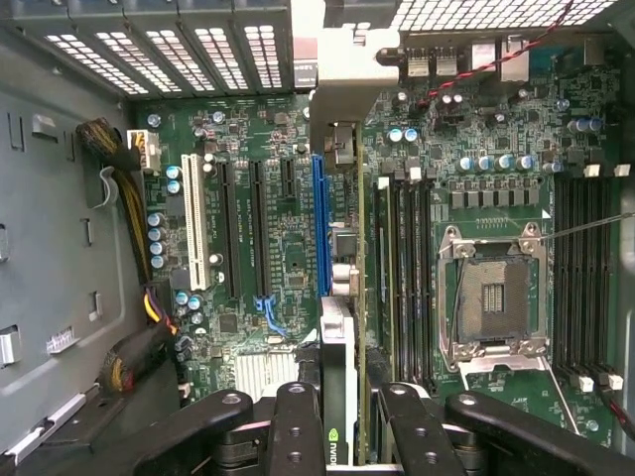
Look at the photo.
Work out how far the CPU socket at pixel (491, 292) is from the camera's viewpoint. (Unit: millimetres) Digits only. 267
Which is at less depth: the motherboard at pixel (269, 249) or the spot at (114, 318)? spot at (114, 318)
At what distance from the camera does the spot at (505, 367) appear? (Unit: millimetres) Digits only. 269
